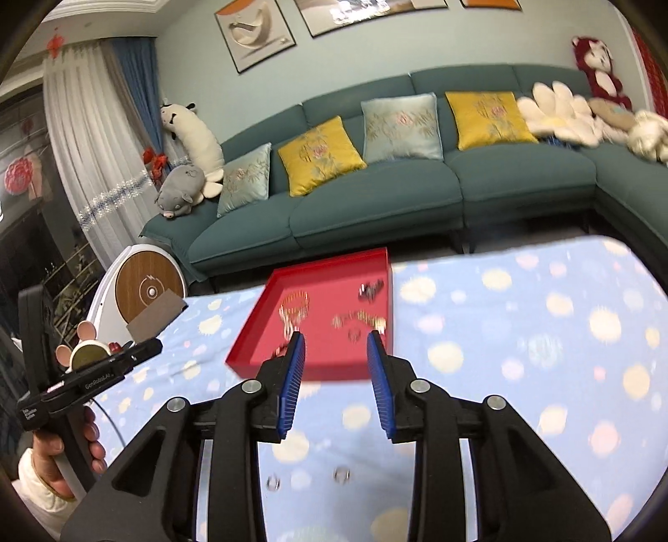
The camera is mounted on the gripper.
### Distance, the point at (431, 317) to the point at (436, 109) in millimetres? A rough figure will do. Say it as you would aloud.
One thousand two hundred ten millimetres

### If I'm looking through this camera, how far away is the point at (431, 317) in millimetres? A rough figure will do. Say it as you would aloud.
Three hundred fifty-one millimetres

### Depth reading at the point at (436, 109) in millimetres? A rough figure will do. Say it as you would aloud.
One thousand sixty-four millimetres

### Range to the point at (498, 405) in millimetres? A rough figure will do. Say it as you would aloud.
Sixty millimetres

